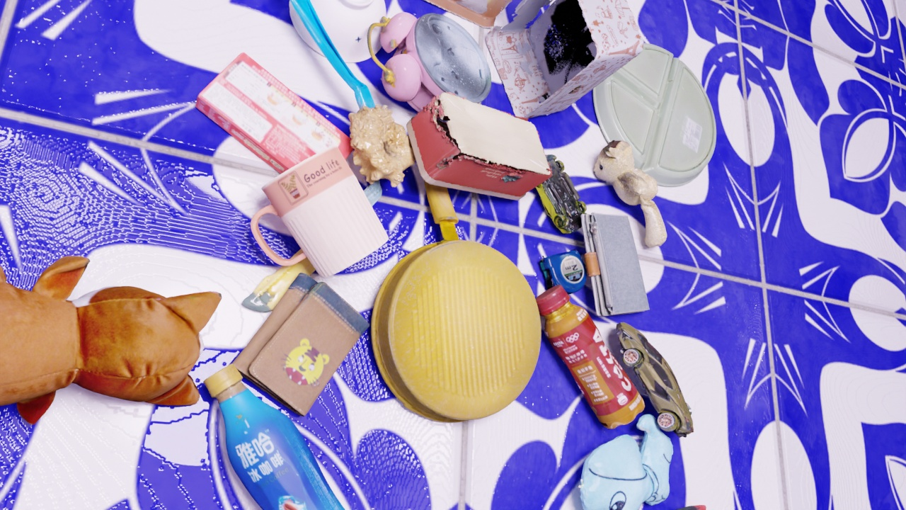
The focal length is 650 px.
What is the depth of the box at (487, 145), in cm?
73.8
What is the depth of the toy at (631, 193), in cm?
87.7
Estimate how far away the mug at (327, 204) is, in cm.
63.7
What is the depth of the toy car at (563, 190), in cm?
82.6
